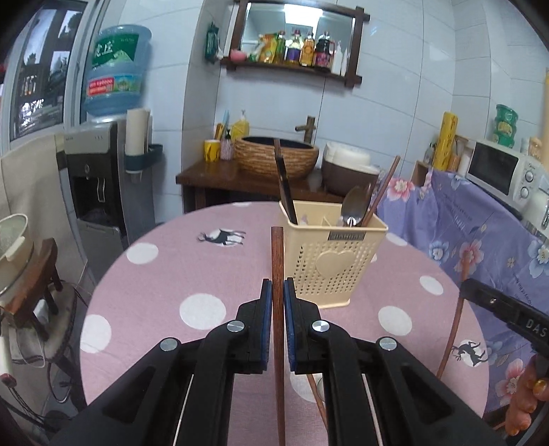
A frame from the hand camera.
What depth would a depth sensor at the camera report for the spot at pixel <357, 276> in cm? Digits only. 30.6
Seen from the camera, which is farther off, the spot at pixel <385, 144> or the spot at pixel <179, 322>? spot at pixel <385, 144>
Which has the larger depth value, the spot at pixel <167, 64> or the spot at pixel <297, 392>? spot at pixel <167, 64>
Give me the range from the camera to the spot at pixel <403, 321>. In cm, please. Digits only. 30.3
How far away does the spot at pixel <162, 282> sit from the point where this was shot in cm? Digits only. 32.4
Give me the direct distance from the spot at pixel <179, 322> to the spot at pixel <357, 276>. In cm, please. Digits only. 27.3
